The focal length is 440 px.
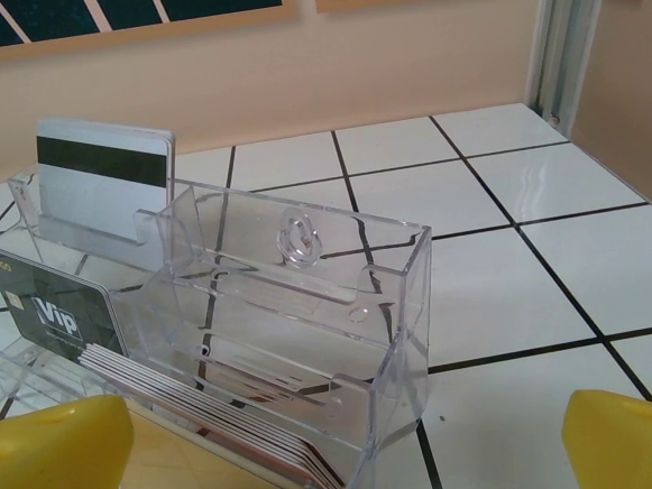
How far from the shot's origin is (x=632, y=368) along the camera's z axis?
19.7 cm

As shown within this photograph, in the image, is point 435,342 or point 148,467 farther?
point 435,342

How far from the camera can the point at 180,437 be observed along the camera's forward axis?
0.14 meters

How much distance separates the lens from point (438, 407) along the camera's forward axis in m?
0.20

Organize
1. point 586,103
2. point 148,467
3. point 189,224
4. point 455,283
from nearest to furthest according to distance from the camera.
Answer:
point 148,467, point 189,224, point 455,283, point 586,103

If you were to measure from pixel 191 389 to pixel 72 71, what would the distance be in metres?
0.42

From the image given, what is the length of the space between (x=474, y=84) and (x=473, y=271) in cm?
29.0

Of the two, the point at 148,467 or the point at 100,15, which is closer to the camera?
the point at 148,467

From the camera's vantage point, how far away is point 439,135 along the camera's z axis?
410 millimetres

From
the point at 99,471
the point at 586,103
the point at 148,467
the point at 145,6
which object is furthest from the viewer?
the point at 586,103

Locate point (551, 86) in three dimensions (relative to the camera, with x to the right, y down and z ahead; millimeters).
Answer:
(234, -164, 454)

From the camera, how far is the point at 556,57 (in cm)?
44.2

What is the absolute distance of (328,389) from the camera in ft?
0.68

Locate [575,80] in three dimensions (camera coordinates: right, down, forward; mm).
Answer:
(249, -164, 436)

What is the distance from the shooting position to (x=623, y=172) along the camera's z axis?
1.260 ft

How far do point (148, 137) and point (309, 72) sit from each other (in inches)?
11.86

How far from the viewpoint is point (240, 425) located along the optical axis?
12.0cm

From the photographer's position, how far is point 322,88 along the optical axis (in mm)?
458

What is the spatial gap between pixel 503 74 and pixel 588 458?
0.47m

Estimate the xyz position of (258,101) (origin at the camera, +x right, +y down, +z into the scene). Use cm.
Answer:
(-6.9, -14.7, 45.9)

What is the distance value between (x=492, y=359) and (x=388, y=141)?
0.25 metres

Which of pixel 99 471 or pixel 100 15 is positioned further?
pixel 100 15

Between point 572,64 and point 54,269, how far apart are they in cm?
47.4
